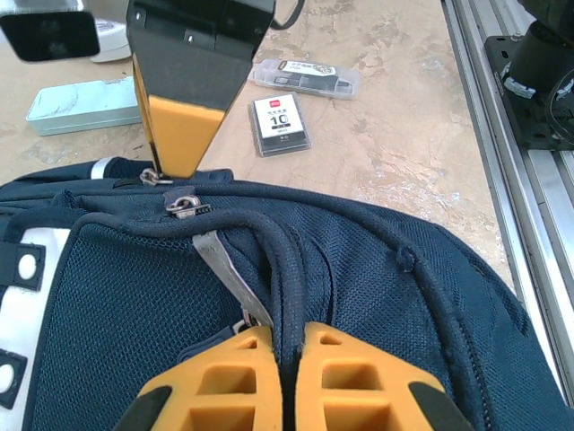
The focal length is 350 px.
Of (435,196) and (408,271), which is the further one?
(435,196)

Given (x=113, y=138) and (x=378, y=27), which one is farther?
(x=378, y=27)

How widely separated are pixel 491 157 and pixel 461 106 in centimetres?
8.0

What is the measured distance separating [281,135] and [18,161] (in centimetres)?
31.1

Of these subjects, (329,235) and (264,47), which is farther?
(264,47)

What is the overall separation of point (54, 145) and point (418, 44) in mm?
489

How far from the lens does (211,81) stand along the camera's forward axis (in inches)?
6.66

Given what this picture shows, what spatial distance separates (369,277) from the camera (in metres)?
0.110

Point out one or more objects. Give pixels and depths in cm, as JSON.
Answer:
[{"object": "grey tin", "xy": [81, 103], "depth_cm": 41.9}, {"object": "bag", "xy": [285, 269], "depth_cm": 8.5}]

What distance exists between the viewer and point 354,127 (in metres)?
0.394

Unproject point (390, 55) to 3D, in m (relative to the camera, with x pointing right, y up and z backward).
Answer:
(0.144, 0.212, -0.467)

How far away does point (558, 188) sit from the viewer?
326 mm

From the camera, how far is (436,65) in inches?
17.60

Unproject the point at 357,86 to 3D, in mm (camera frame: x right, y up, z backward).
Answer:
(91, 155, -429)

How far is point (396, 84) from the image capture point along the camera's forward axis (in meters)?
0.430

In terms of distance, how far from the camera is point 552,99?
367mm

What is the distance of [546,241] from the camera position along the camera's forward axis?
0.976ft

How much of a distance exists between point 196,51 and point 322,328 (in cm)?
14.5
